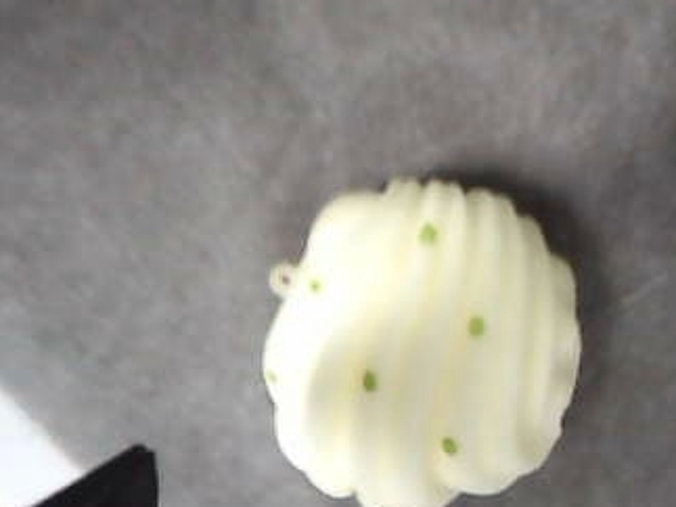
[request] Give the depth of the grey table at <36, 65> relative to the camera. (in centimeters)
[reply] Its depth is about 18.9 cm.
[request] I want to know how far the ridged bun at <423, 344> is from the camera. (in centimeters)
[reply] Roughly 14.9 cm.
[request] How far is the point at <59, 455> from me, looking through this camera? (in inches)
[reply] Roughly 7.7 in from the viewpoint.
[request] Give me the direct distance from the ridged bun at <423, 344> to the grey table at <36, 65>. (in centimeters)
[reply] About 9.5 cm apart.
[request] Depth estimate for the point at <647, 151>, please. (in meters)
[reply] The depth is 0.162 m.
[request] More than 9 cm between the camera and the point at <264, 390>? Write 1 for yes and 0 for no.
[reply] 1
